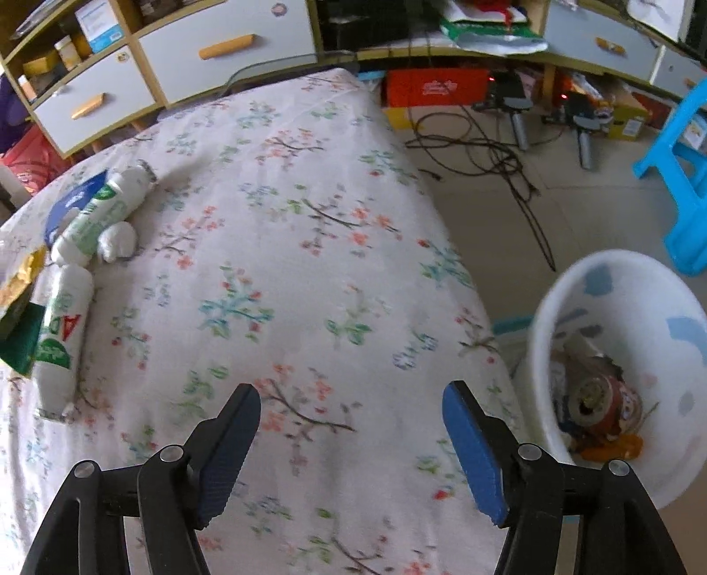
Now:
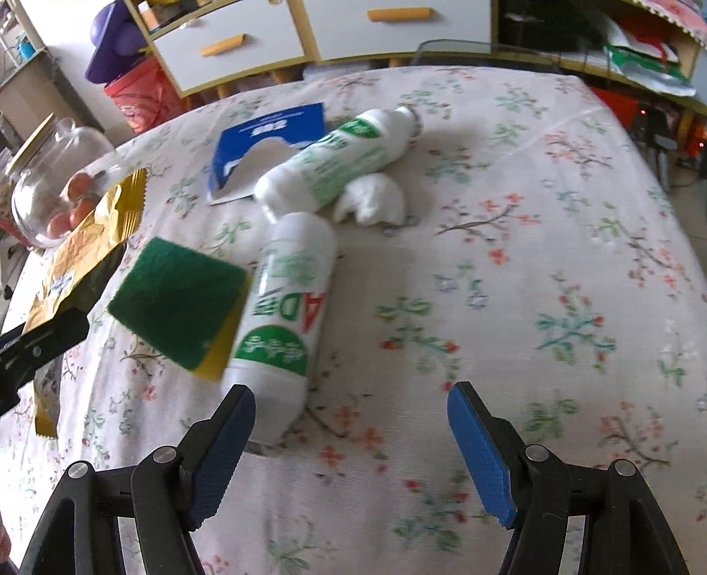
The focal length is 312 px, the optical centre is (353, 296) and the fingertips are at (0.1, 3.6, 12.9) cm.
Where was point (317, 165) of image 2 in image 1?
[79, 228]
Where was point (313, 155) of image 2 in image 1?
[78, 221]
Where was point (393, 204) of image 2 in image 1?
[122, 243]
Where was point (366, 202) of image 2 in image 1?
[105, 247]
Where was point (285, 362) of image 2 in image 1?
[53, 359]
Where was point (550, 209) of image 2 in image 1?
[237, 209]
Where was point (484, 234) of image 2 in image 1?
[177, 248]
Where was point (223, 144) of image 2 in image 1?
[50, 218]
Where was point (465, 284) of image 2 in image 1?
[158, 290]
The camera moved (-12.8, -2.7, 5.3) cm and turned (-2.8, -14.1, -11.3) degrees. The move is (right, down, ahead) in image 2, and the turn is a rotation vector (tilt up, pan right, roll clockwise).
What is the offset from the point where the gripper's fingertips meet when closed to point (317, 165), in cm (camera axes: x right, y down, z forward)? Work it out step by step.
Same point in image 1: (79, 228)
Lens distortion: too large to triangulate
Depth ~ 15.1 cm
Right of the camera ~ -1.8 cm
Down from the camera ~ -6.8 cm
Offset = (right, down, depth) - fingertips = (-1.8, -6.8, 15.1) - (0.1, 3.6, 12.9) = (-1.9, -10.4, 2.2) cm
Between the fingers? no
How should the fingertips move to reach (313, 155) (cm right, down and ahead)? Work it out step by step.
Same point in image 1: (78, 221)
Lens distortion: too large to triangulate
Depth ~ 15.2 cm
Right of the camera ~ -2.1 cm
Down from the camera ~ -7.4 cm
Offset = (right, down, depth) - fingertips = (-2.1, -7.4, 15.2) - (0.1, 3.6, 12.9) = (-2.2, -11.0, 2.3) cm
Between the fingers? no
